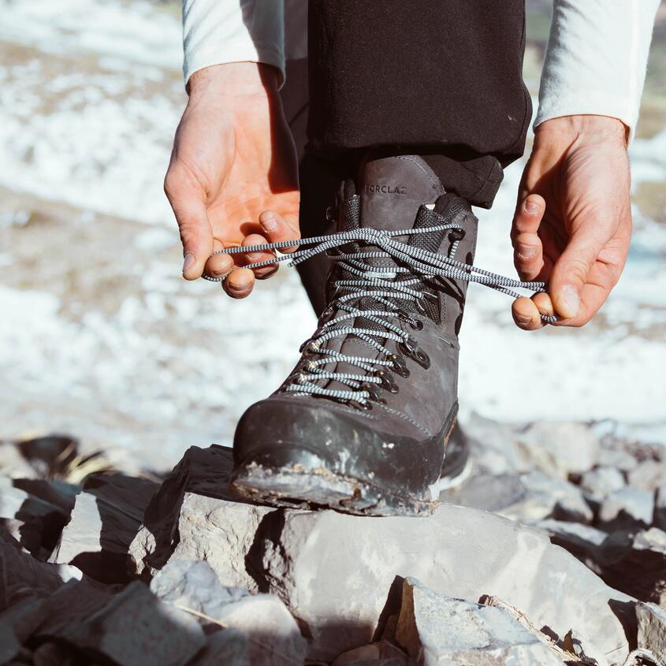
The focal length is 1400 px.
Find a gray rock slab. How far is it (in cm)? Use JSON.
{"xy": [437, 556], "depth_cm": 77.5}
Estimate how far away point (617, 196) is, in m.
0.82
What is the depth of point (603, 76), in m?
0.86
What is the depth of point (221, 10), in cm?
93.6
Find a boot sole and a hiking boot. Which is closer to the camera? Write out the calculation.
Boot sole: pixel (324, 491), depth ≈ 71.3 cm
Hiking boot: pixel (372, 357), depth ≈ 79.2 cm
Compare the depths: 71.3 < 79.2
Answer: boot sole
